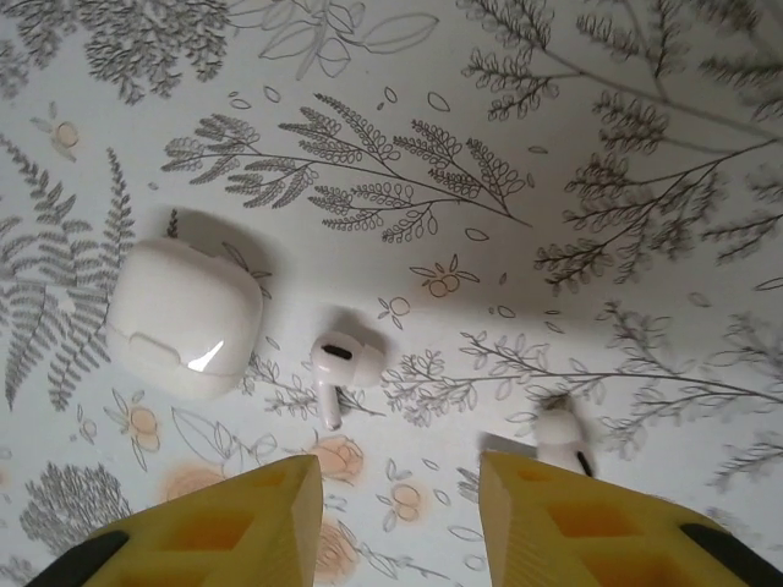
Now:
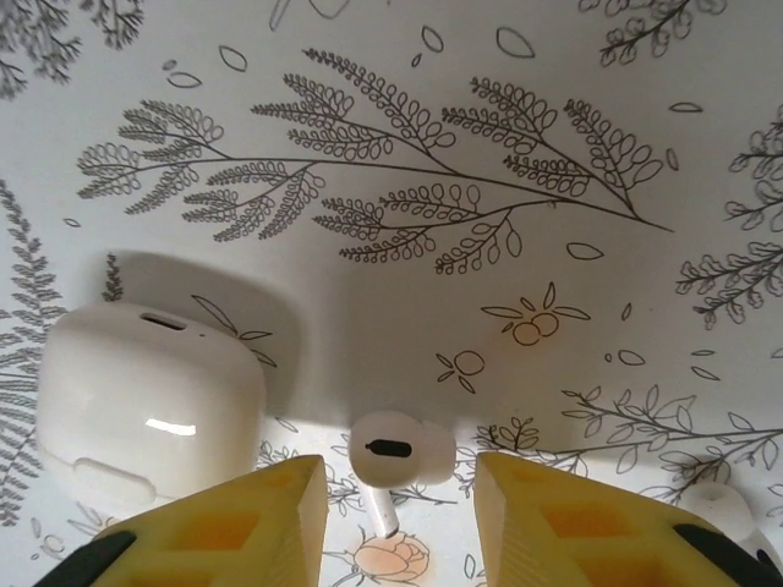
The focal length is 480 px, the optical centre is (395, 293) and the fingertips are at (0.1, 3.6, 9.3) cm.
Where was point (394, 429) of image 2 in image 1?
[344, 346]
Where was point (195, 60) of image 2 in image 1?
[248, 93]
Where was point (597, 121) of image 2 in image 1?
[485, 152]
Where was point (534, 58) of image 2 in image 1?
[449, 111]
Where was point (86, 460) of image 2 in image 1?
[139, 334]
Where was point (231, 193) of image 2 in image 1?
[259, 177]
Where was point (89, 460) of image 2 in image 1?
[141, 334]
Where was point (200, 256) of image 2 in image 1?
[231, 216]
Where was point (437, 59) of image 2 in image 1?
[392, 106]
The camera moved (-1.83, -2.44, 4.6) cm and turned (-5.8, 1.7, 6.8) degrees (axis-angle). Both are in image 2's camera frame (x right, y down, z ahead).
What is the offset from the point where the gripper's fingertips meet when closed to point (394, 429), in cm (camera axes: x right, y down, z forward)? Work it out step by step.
In image 1: (344, 346)
Lens distortion: small
Corrected for the turn = (344, 346) rotated by (5.8, -1.7, -6.8) degrees = (334, 304)
Parallax in y = 304 - 429 = -125 px
Pixels from centre = 304 - 293 = 11 px
Depth = (focal length * move down - pixels from centre * move ahead) / parallax = (480 * (-2.44) - 11 * 4.6) / (-125) = (-1171.2 - 50.6) / (-125) = -1221.8 / (-125) = 9.8 cm
Right of the camera = (x - centre x) * depth / focal length = (394 - 395) * 9.8 / 480 = 0.0 cm
Down from the camera = (y - centre y) * depth / focal length = (429 - 293) * 9.8 / 480 = 2.8 cm
From the fingertips = (right, down, depth) - fingertips = (0.0, 2.8, 9.8) - (0.1, 3.6, 9.3) = (-0.1, -0.8, 0.5) cm
If I closed now, would that point be between the fingertips? maybe
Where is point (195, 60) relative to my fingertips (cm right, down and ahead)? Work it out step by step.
In image 1: (248, 93)
Lens distortion: small
Corrected for the turn = (248, 93) rotated by (5.8, -1.7, -6.8) degrees = (198, 52)
Parallax in y = 52 - 60 = -8 px, too small to triangulate
Depth: about 8.4 cm
Right of the camera = (x - centre x) * depth / focal length = (195 - 395) * 8.4 / 480 = -3.5 cm
Down from the camera = (y - centre y) * depth / focal length = (60 - 293) * 8.4 / 480 = -4.1 cm
From the fingertips = (right, down, depth) - fingertips = (-3.5, -4.1, 8.4) - (0.1, 3.6, 9.3) = (-3.6, -7.7, -0.9) cm
If I closed now, would that point be between the fingertips? no
